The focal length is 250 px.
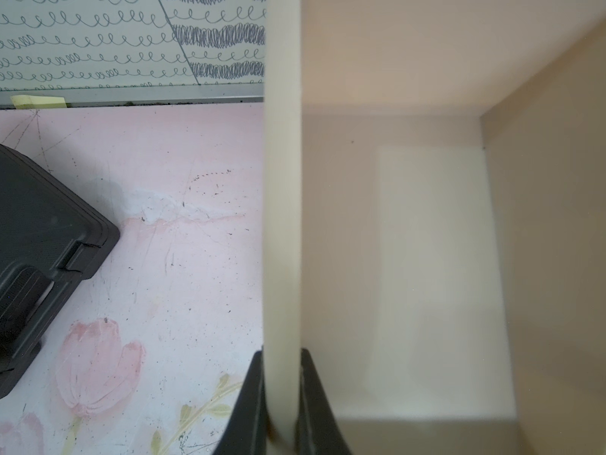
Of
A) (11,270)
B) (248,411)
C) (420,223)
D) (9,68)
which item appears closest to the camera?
(248,411)

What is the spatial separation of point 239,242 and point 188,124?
17.6cm

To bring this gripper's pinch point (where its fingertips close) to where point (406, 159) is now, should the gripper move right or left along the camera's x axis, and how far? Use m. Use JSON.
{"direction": "right", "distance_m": 0.076}

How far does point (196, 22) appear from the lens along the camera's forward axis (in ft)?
0.907

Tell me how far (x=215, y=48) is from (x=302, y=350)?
355 mm

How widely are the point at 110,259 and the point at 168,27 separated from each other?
277 mm

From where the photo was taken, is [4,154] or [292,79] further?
[4,154]

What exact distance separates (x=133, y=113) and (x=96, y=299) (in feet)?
0.801

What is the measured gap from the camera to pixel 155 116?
344 mm

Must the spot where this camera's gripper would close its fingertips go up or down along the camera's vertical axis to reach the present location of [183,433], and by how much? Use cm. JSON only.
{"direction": "down", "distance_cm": 18.2}

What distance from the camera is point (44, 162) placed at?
321 millimetres

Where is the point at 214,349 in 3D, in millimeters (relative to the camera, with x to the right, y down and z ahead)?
(-112, 142, 313)

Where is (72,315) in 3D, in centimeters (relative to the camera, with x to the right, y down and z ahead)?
(-29.5, 10.5, 30.3)

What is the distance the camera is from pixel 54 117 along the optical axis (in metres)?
0.331

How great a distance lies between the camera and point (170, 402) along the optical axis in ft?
0.989

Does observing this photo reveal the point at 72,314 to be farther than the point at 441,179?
Yes

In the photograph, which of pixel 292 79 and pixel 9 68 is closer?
pixel 292 79

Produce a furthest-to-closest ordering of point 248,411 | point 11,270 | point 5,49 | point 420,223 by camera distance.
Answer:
point 5,49 → point 11,270 → point 420,223 → point 248,411

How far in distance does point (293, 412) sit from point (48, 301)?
34.8cm

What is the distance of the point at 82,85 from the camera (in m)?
0.352

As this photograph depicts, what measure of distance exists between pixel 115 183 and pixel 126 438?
0.983ft

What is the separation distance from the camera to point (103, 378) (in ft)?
0.977

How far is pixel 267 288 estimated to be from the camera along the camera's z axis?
6.8cm

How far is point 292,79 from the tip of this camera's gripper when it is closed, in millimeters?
91

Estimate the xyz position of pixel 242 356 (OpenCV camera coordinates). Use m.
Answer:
(-0.076, 0.150, 0.315)

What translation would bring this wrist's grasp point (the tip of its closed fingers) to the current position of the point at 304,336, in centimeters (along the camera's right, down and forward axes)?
(0.9, 1.6, 6.9)

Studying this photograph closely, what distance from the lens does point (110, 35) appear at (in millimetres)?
281
